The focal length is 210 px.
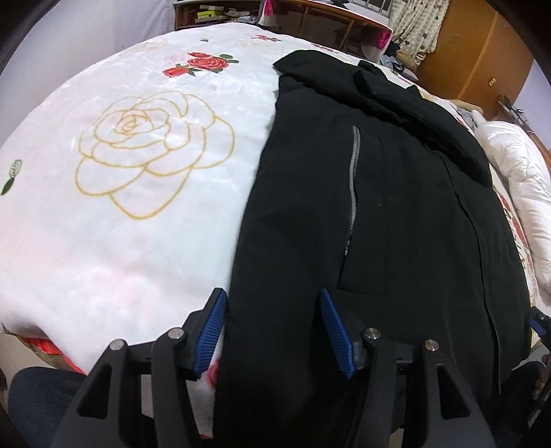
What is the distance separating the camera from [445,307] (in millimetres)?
114

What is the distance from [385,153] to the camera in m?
0.18

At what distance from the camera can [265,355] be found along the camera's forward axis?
0.09 meters

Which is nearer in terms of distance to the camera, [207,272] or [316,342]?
[316,342]

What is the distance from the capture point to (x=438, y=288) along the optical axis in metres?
0.12

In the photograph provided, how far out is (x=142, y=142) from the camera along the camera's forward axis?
0.17 metres

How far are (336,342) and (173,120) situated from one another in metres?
0.25

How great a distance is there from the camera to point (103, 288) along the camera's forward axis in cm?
10.3

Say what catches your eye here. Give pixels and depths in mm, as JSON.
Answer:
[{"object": "rose blanket", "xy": [120, 224], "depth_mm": 128}, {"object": "black jacket", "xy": [378, 206], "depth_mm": 152}]

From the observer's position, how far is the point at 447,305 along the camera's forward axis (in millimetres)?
115

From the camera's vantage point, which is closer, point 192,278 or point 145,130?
point 192,278

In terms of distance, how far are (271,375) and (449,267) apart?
0.548 ft

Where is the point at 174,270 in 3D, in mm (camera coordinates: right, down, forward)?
(-63, 21, 124)

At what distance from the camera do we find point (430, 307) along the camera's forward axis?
0.374 feet

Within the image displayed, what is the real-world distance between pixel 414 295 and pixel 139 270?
18.7 centimetres

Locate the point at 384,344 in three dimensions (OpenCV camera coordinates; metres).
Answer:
(0.042, 0.040, 0.063)

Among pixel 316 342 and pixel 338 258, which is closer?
pixel 316 342

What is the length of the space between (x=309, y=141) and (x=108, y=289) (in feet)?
0.62
